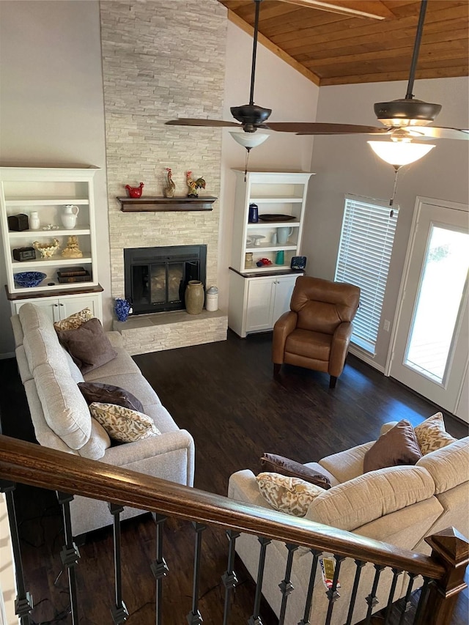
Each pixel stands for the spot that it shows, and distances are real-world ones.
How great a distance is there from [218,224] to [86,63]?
2378mm

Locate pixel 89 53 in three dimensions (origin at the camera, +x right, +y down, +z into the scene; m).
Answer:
(-1.55, -2.75, 4.95)

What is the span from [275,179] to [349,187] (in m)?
0.95

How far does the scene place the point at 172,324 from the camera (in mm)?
5930

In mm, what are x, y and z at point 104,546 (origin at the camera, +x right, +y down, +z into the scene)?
(-864, 1557, 3086)

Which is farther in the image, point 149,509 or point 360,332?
point 360,332

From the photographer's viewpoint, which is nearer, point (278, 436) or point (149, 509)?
point (149, 509)

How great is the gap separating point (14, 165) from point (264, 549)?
16.1ft

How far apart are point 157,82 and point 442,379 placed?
4.58m

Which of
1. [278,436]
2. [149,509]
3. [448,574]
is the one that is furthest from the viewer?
[278,436]

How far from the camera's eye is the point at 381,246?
5621mm

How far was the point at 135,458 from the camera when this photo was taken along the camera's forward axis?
3053 mm

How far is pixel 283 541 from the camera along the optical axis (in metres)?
1.27

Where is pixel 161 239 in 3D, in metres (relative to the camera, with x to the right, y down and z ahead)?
(-0.93, -0.94, 5.93)

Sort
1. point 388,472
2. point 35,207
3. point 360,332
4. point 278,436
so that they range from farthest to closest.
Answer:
point 360,332, point 35,207, point 278,436, point 388,472

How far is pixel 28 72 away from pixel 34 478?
5.07 m

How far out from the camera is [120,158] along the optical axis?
17.7 ft

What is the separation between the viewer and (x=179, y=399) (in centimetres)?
488

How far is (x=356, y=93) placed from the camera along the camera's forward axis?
5629 millimetres

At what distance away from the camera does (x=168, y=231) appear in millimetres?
5938

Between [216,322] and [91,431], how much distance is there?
3.42 m

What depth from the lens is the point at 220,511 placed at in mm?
1121

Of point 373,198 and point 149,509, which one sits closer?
point 149,509
